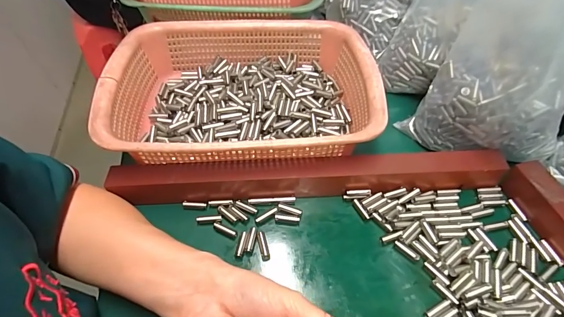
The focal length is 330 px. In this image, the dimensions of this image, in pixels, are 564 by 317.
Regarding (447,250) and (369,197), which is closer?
(447,250)

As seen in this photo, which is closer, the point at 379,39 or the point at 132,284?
the point at 132,284

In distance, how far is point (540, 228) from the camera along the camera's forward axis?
32.0 centimetres

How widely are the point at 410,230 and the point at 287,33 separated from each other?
0.293m

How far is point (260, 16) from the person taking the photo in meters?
0.453

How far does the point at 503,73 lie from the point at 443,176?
117 millimetres

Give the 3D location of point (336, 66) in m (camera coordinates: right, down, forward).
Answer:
(0.075, -0.126, 0.454)

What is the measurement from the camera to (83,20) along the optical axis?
1.137 metres

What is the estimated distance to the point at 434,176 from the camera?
34.2 cm

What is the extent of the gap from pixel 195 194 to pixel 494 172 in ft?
1.009

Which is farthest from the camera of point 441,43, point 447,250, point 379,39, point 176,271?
point 379,39

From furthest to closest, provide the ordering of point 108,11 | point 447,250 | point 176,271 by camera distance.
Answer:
1. point 108,11
2. point 447,250
3. point 176,271

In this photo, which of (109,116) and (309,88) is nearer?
(109,116)

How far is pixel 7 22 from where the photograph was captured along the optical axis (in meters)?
1.210

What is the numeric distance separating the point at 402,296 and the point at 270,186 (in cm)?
16.2

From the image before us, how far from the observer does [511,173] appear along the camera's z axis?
346 millimetres

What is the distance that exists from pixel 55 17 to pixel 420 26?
1.276 m

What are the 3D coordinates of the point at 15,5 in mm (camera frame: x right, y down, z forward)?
(-924, -532, 1151)

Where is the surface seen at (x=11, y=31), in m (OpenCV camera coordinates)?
(-1.014, -0.475, 1.244)

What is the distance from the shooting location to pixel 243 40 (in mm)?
447

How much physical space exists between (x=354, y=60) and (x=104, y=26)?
3.480 ft

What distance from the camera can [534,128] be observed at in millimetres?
323

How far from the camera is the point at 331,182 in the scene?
13.89 inches
